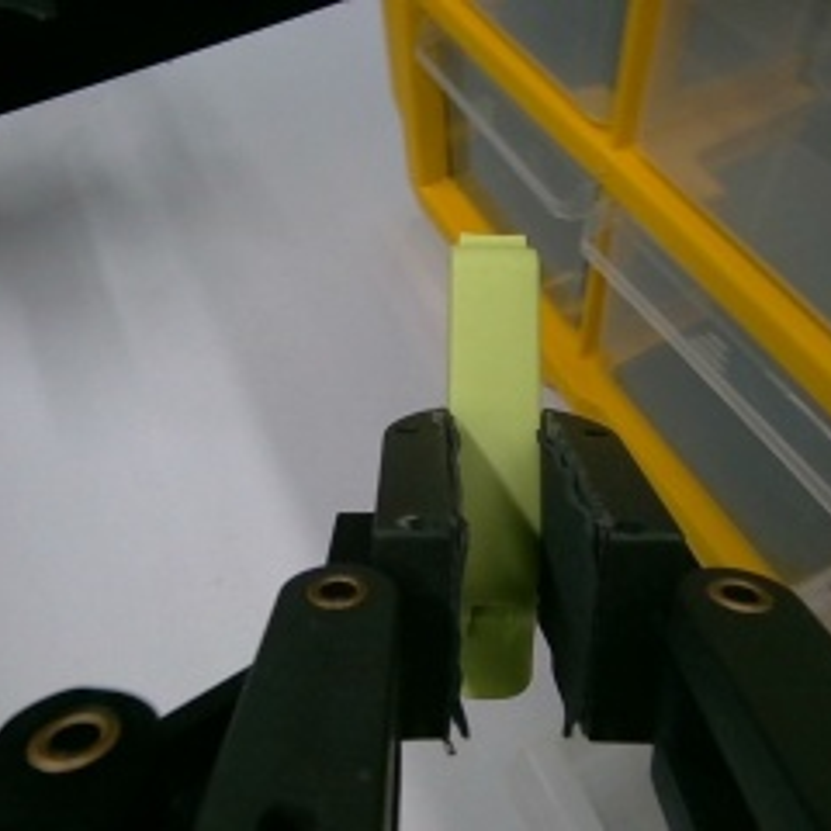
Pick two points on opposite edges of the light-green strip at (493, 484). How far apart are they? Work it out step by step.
Real size ≈ 5.5 cm
Edge pixels: (493, 237), (493, 697)
Size in the image = 697 − 237 = 460 px
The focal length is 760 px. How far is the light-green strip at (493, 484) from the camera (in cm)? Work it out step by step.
Depth = focal length × real size ÷ size in the image = 760 × 5.5 ÷ 460 = 9.1 cm
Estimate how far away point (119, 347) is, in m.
0.349
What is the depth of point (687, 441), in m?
0.253
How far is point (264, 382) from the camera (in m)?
0.330
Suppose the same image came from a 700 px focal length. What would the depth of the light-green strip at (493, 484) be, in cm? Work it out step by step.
Depth = focal length × real size ÷ size in the image = 700 × 5.5 ÷ 460 = 8.4 cm
